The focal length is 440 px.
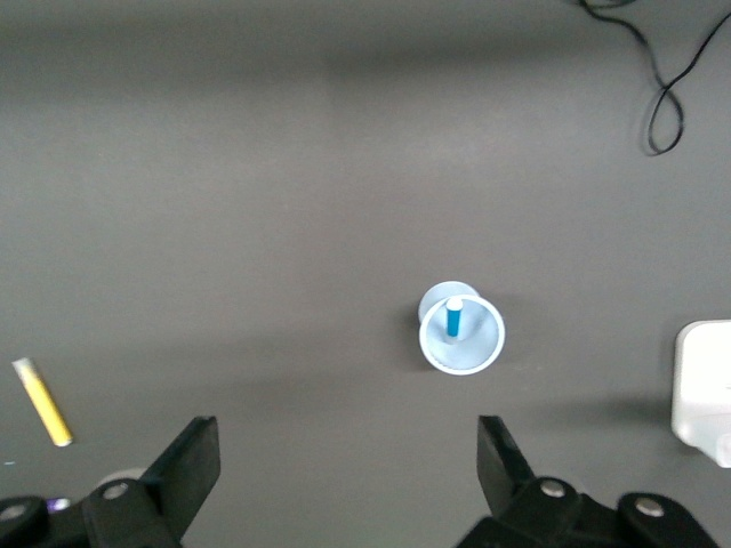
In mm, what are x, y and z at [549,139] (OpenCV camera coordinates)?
(218, -164, 530)

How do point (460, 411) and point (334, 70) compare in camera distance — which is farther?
point (460, 411)

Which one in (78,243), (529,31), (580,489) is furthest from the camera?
(580,489)

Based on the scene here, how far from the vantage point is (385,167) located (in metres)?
0.539

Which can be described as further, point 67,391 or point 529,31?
point 67,391

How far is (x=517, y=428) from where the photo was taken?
23.44 inches

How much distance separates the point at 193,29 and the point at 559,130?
1.477 ft

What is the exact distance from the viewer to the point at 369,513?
62.3 cm

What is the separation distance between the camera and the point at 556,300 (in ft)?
1.849

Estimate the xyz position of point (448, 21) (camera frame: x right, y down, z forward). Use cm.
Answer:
(9.2, -29.6, 51.0)

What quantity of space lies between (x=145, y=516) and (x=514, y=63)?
22.18 inches

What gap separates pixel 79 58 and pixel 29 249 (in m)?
0.247

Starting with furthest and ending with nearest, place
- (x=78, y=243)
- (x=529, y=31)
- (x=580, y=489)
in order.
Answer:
(x=580, y=489) → (x=78, y=243) → (x=529, y=31)

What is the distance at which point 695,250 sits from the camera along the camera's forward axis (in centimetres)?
54.9

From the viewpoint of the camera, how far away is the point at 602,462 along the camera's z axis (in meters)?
0.602

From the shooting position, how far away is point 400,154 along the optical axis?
536mm

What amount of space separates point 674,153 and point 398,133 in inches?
13.19

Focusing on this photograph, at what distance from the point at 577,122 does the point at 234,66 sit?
0.414 metres

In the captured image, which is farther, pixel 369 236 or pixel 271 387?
pixel 271 387

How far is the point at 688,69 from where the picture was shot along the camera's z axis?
0.512 m

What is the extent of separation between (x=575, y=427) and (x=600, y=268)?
0.218 m

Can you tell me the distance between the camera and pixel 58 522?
0.332 ft

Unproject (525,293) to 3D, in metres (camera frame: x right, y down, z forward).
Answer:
(0.200, 0.023, 0.563)
